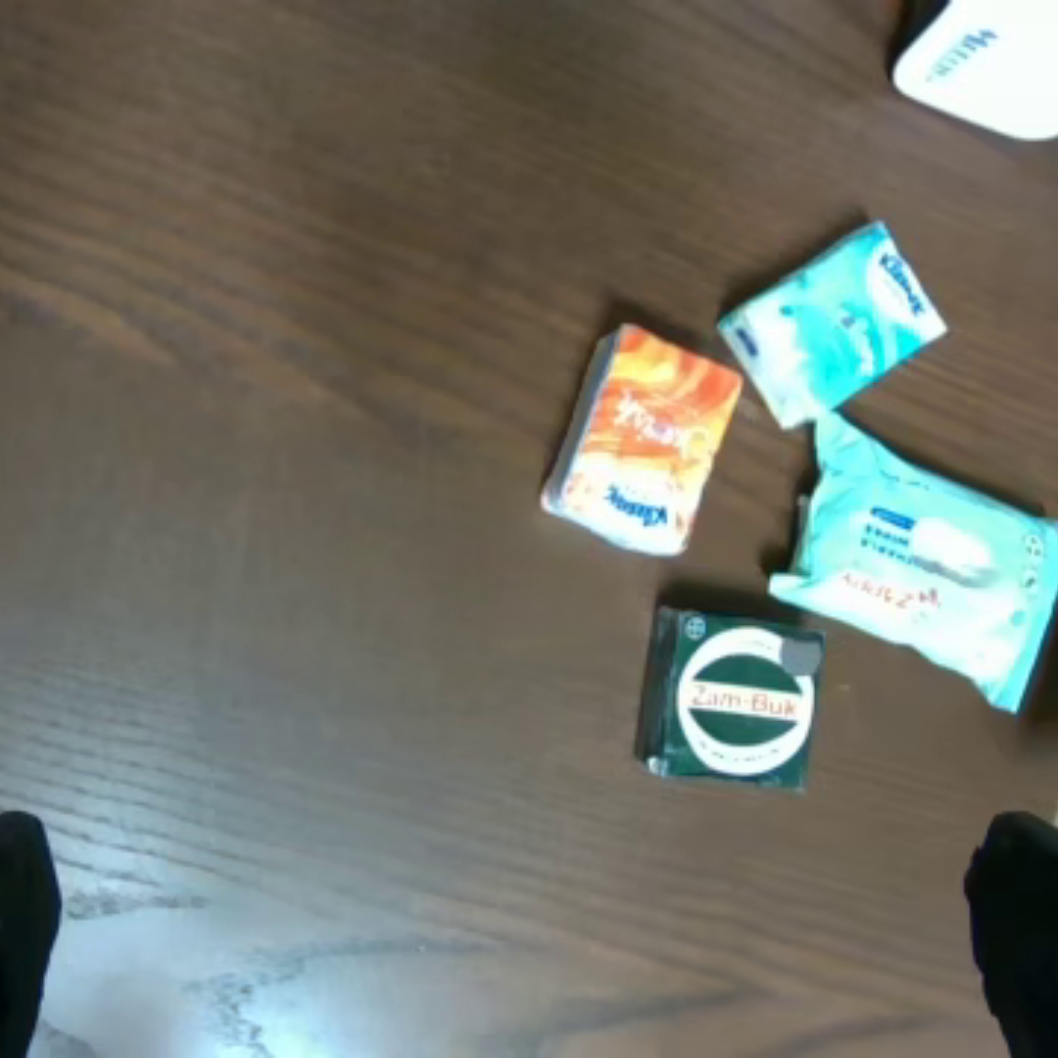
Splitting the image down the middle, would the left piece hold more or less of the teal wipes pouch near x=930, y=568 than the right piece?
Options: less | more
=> less
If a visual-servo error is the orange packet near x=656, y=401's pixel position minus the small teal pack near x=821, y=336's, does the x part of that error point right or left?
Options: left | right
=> left
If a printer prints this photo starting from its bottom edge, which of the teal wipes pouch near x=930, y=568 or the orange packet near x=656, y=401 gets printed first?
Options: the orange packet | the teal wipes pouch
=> the teal wipes pouch
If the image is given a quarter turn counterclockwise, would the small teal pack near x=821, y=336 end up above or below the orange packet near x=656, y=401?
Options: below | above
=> above
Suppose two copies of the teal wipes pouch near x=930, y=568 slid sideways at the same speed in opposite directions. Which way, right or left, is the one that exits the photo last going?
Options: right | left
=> left
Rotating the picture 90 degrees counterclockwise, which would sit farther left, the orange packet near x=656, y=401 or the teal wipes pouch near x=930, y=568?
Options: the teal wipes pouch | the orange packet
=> the orange packet
